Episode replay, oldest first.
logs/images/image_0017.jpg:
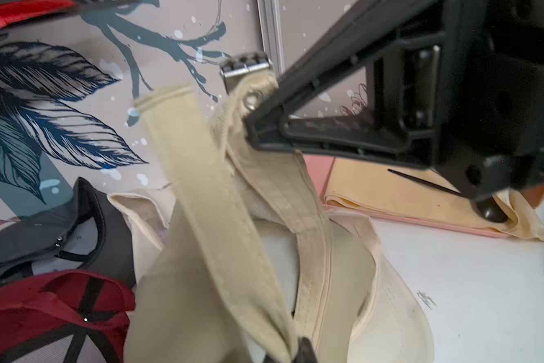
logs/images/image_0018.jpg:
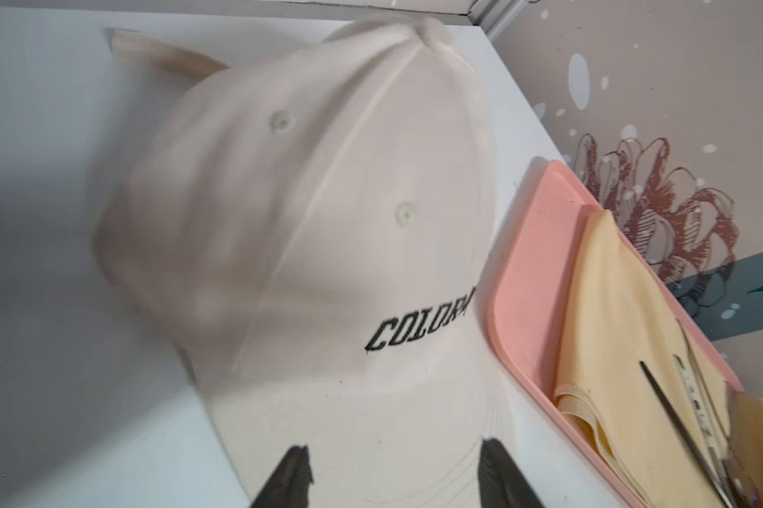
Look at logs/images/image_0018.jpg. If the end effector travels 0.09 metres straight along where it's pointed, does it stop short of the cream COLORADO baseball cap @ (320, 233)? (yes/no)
no
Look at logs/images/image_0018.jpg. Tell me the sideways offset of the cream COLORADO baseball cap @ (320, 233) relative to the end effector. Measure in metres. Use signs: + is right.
-0.023
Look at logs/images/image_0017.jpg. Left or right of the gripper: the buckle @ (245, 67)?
left
